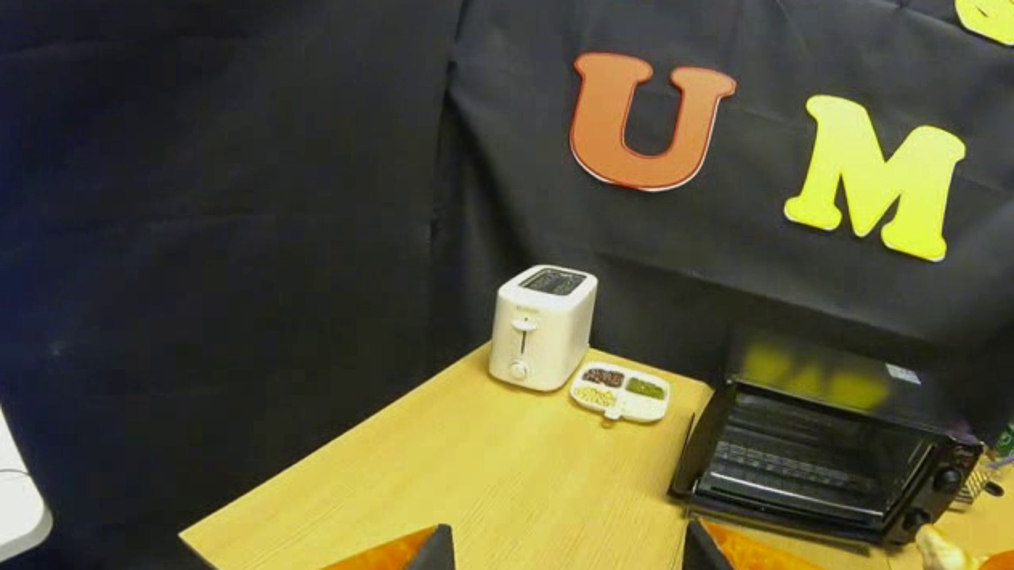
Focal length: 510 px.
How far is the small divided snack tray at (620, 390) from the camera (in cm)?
80.1
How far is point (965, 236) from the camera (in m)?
0.795
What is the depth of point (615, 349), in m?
1.052
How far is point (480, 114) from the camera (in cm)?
92.4
